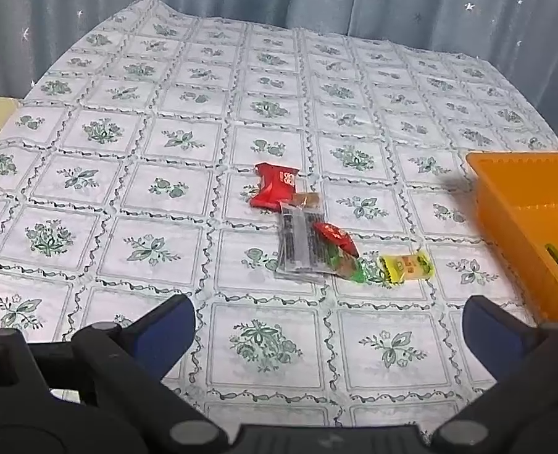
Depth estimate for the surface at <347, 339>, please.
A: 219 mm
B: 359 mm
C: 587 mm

B

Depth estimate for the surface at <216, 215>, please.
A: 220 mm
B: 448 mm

B

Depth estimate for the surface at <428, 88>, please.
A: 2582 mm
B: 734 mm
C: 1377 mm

B

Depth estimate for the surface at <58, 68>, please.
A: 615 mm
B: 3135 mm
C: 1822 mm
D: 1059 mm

A

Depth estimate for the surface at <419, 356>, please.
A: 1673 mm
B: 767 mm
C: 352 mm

C

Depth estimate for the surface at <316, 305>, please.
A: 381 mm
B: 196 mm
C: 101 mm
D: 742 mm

A

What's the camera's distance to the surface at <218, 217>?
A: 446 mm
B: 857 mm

A

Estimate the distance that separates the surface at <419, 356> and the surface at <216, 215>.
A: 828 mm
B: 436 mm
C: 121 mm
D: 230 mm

D

